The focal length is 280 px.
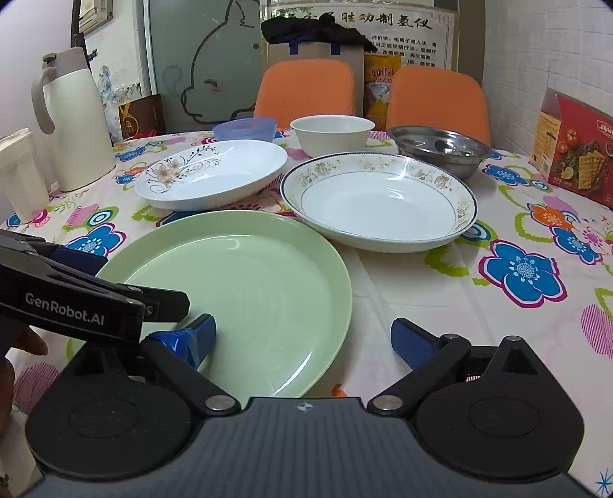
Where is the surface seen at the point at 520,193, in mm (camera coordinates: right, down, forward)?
(294, -78, 309)

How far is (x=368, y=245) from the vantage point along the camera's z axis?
18.9 centimetres

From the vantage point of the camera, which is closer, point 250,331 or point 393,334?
point 393,334

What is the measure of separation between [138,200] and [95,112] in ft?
0.792

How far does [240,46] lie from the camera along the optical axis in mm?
1239

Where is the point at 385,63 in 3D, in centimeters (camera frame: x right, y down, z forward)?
(36.4, -86.1, 108.5)

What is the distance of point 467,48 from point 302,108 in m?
0.937

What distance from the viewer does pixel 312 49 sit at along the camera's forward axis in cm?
101.1

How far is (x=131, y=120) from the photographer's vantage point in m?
1.369

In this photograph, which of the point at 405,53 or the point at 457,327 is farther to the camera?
the point at 405,53

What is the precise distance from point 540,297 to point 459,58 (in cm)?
140.7

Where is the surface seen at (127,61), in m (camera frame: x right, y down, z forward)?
(-1.219, -1.288, 1.343)

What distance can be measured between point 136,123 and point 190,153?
1470 mm

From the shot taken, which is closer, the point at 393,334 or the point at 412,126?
the point at 393,334

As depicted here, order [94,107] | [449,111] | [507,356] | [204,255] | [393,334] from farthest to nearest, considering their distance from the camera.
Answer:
[449,111] → [94,107] → [204,255] → [393,334] → [507,356]

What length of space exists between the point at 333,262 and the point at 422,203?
0.147 metres

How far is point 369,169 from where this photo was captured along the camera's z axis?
0.315m

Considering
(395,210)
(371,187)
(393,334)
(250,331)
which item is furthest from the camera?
(371,187)

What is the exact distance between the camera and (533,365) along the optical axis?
0.199ft

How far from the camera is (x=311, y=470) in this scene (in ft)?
0.122

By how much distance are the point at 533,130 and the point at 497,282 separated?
34.39 inches

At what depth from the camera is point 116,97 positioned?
4.989 ft

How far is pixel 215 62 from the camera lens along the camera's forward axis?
1.316m
